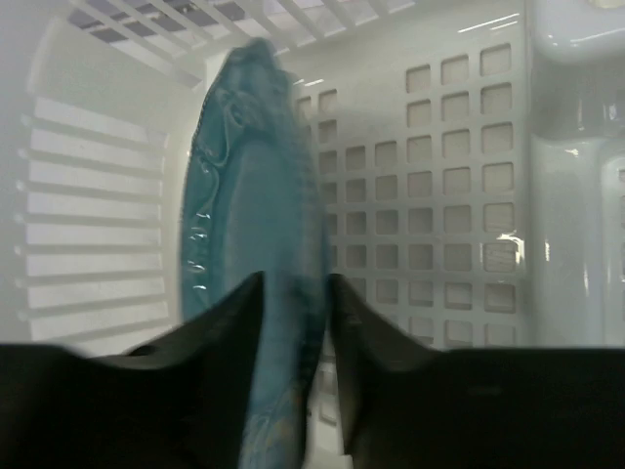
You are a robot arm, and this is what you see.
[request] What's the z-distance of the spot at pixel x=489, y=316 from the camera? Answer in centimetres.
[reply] approx. 19.2 centimetres
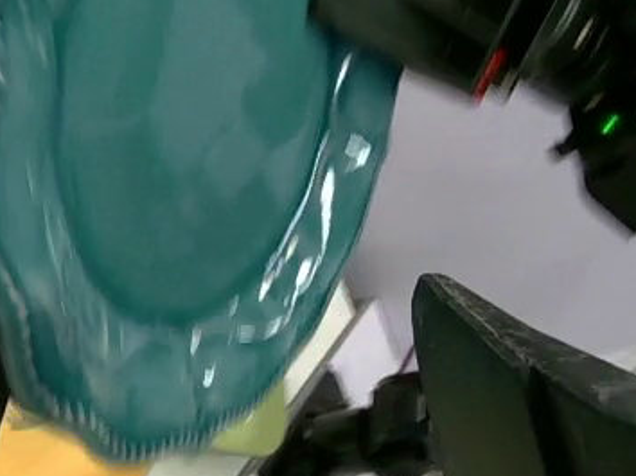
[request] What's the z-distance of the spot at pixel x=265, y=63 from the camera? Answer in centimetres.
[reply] approx. 21.6 centimetres
